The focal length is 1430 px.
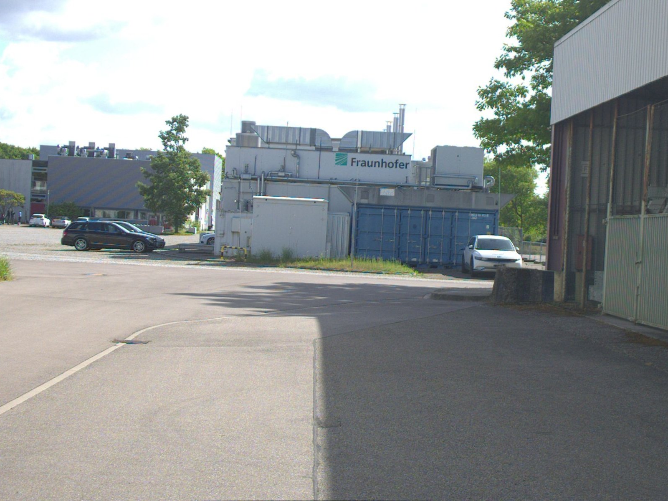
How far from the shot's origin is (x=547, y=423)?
11595 mm

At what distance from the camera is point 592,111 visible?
28.1 m

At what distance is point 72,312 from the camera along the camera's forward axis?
22.9 meters

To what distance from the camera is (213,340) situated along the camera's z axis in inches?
766

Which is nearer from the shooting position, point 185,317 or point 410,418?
point 410,418

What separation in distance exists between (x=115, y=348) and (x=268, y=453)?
338 inches

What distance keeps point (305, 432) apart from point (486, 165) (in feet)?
183

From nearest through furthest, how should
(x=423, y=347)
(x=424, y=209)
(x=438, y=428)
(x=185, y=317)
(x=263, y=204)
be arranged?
(x=438, y=428)
(x=423, y=347)
(x=185, y=317)
(x=424, y=209)
(x=263, y=204)

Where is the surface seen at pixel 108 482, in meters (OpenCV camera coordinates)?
(-1.32, 1.35, 8.38)

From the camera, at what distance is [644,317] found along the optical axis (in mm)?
24047

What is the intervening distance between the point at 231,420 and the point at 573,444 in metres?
2.68

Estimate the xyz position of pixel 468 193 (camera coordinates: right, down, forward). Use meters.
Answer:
(5.61, -2.38, 59.78)

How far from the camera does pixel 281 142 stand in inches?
2838

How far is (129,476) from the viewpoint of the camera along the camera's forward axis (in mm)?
8764

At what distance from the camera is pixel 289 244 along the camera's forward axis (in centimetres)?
5917

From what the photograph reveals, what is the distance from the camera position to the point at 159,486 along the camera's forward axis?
8334mm

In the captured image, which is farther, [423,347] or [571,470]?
[423,347]

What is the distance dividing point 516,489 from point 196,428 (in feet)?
10.2

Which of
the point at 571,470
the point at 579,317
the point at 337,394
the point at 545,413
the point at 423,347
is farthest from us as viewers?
the point at 579,317

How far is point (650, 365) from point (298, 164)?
49.4m

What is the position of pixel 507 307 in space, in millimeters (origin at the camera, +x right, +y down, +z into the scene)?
(3502, 1147, 28976)

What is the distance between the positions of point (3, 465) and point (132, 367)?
6.60 metres

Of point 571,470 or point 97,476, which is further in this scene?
point 571,470
